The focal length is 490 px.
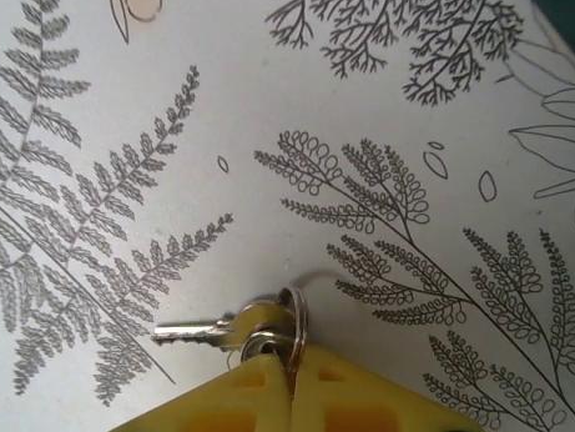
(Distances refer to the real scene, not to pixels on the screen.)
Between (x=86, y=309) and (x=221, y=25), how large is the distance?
6.3cm

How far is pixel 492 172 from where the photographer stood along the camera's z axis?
89mm

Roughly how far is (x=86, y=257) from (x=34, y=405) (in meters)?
0.04

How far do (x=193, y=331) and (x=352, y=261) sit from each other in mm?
35

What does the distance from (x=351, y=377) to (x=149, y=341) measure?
0.143 feet

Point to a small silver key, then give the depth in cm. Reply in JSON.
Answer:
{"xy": [195, 330], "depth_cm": 10.0}

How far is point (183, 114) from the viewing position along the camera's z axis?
0.09 meters

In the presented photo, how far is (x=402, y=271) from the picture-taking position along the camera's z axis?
0.09m

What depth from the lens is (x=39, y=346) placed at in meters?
0.10

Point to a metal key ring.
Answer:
[299, 315]

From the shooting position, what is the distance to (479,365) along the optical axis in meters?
0.10

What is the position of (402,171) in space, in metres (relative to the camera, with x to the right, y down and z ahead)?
(0.021, -0.008, 0.090)

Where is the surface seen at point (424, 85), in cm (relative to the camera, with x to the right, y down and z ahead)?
(2.5, -2.3, 8.7)

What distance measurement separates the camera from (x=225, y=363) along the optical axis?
0.10m

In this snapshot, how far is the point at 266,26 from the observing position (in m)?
0.09

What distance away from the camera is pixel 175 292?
98 millimetres
